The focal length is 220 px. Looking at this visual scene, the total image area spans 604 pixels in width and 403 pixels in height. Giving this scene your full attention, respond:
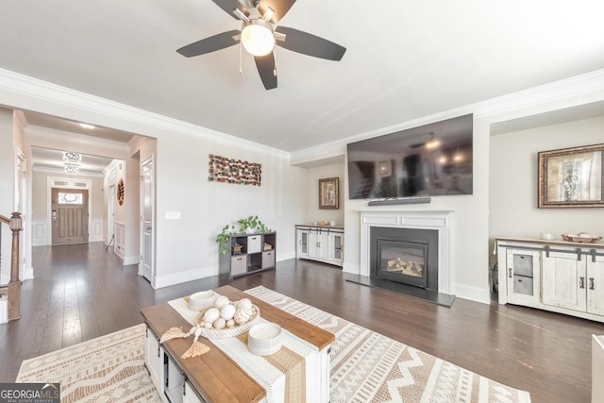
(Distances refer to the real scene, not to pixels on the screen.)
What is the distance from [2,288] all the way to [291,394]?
3.37 meters

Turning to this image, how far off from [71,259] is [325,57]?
7047mm

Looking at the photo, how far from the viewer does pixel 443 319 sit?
8.07 feet

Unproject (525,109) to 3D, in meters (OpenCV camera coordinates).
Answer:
(2.70, -1.11, 2.71)

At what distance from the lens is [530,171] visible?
3.09 m

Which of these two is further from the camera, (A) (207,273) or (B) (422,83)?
(A) (207,273)

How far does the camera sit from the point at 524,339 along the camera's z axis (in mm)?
2082

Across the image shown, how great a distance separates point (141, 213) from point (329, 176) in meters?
3.95

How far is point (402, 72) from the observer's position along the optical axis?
7.56ft

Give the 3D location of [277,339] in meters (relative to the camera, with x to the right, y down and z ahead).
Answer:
(-0.13, 0.74, 1.20)

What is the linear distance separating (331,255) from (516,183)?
3.23 m

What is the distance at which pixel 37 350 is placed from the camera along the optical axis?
188 cm

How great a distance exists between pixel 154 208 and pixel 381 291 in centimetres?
368

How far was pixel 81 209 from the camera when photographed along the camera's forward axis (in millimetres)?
8094

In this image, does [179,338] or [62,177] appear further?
[62,177]

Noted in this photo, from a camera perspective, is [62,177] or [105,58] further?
[62,177]

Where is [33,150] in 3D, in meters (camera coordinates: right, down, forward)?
(-6.06, -1.15, 5.06)

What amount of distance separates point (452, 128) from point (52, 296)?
19.4ft

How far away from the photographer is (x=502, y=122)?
113 inches

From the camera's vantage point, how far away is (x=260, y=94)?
2750 mm

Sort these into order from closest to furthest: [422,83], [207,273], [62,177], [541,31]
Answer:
[541,31] < [422,83] < [207,273] < [62,177]

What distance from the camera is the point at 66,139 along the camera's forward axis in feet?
14.0

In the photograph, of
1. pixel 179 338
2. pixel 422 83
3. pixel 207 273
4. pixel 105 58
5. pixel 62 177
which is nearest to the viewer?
pixel 179 338
